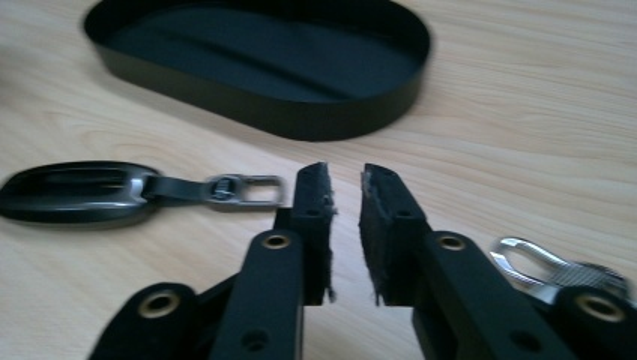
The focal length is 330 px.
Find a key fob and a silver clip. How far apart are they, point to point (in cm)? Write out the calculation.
Key fob: pixel (84, 192), depth ≈ 16.8 cm
Silver clip: pixel (229, 188), depth ≈ 17.4 cm
Offset across the image ≈ 7.4 cm
Depth offset = 17.4 - 16.8 = 0.6 cm
Distance = √(offset across the image² + depth offset²) = √(7.4² + 0.6²) = 7.4 cm
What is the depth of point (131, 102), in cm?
24.0
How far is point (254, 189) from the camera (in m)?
0.183
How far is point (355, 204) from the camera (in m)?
0.174
